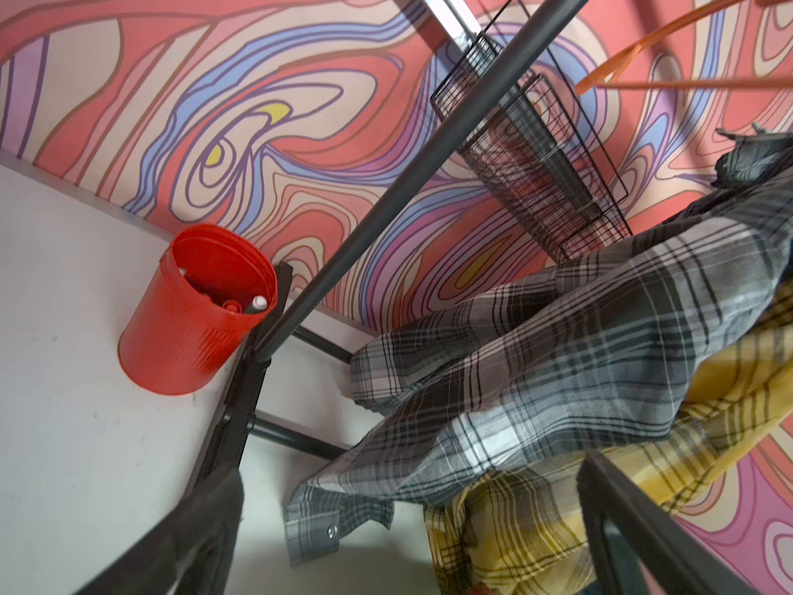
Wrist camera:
Q: Which direction and how far sideways to align the fingertips with the yellow plaid shirt near x=506, y=540? Use cm.
A: right 12.3
Q: What's the range from the camera to the yellow plaid shirt near x=506, y=540? Use cm.
A: 37.6
